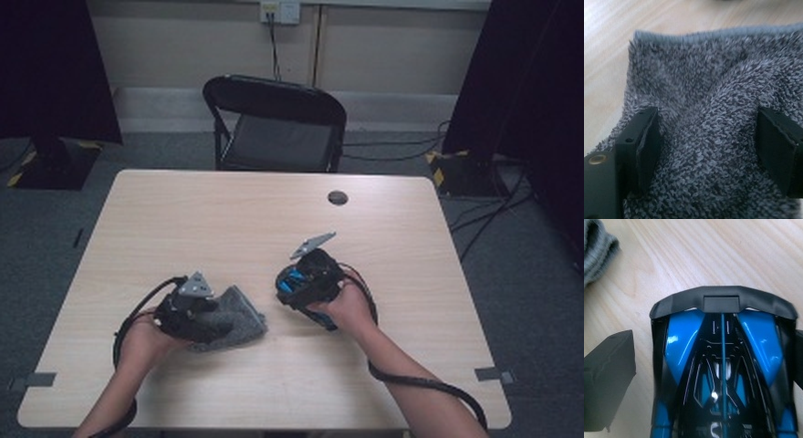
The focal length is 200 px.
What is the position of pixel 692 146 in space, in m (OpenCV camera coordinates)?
(-0.001, 0.017, 0.090)

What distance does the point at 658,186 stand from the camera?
3.31 inches

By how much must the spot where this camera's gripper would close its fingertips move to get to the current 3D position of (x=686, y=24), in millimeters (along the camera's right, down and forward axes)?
(-12, -75, 43)

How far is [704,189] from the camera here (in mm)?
85

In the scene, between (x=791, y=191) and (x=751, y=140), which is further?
(x=751, y=140)

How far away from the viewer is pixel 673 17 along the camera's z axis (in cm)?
15.8

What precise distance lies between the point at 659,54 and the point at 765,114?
0.063 meters

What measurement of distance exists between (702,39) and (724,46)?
0.013 meters

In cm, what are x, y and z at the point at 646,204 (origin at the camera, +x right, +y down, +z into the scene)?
(-2.0, 4.0, 8.2)

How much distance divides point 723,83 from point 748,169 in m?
0.043

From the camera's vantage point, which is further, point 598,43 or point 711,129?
point 598,43

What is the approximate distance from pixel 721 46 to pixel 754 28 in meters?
0.020

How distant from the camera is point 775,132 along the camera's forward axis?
0.259 ft

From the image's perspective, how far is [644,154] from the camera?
73 mm

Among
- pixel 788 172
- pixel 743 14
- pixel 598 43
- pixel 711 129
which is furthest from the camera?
pixel 743 14

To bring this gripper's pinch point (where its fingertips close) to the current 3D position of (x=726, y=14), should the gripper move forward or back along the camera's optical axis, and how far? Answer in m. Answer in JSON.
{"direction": "forward", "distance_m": 0.050}

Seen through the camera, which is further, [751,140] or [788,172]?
[751,140]

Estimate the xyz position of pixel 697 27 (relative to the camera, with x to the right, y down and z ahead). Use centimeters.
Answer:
(0.3, -6.5, 15.6)

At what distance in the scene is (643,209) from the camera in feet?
0.266

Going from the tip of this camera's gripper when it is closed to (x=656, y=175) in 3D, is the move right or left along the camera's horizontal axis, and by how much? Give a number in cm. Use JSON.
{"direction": "left", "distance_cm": 2.3}

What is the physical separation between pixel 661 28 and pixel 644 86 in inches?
2.67

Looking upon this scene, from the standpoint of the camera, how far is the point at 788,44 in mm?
100

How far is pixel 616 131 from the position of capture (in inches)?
3.87

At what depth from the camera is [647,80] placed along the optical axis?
0.107 m

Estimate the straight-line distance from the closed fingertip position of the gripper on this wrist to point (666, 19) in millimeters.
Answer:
95

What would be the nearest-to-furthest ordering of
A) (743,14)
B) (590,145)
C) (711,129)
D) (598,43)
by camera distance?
(711,129) < (590,145) < (598,43) < (743,14)

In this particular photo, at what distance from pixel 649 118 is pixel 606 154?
0.086 feet
